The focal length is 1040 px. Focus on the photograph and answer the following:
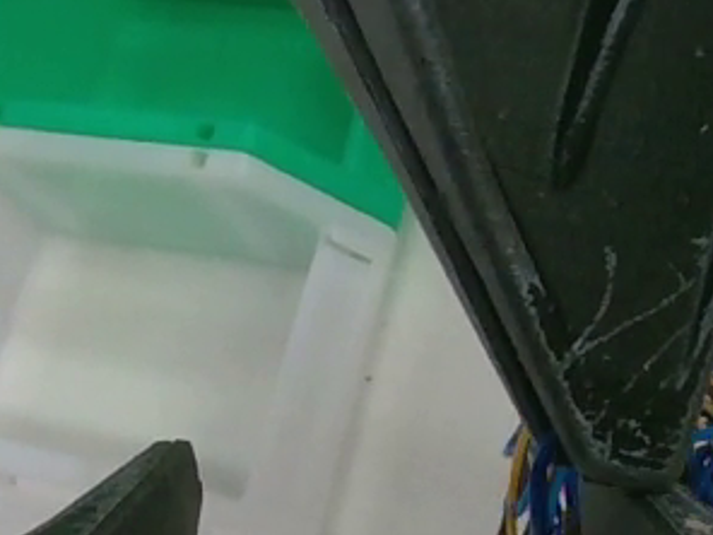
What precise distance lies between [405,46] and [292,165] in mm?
266

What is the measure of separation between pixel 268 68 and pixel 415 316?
13.9 cm

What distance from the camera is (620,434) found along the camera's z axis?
0.11m

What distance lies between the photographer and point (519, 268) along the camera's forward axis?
0.342 feet

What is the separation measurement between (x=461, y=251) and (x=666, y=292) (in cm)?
2.2

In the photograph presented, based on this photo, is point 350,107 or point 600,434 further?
point 350,107

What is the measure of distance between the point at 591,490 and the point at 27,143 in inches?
11.74

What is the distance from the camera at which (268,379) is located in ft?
1.32

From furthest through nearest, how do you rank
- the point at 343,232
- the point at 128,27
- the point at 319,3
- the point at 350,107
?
1. the point at 128,27
2. the point at 350,107
3. the point at 343,232
4. the point at 319,3

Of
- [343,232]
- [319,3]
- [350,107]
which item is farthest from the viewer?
[350,107]

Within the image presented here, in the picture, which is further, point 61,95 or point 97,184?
point 61,95

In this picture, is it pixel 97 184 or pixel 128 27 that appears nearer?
pixel 97 184

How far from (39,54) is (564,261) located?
0.38 metres

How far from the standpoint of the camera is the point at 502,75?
10.2 centimetres

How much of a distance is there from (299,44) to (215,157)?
0.13 m

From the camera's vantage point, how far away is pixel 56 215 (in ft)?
1.43

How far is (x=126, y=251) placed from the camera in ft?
1.46

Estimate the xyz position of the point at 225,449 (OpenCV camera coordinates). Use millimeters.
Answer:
(-50, 70, 396)

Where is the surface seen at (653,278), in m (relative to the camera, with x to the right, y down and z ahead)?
(0.032, 0.001, 0.110)

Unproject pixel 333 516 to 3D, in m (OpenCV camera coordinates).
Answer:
(-0.008, 0.091, 0.374)

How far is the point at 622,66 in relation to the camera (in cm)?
10.5

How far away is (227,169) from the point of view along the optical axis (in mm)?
352

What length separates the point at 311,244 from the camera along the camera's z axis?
0.38 metres
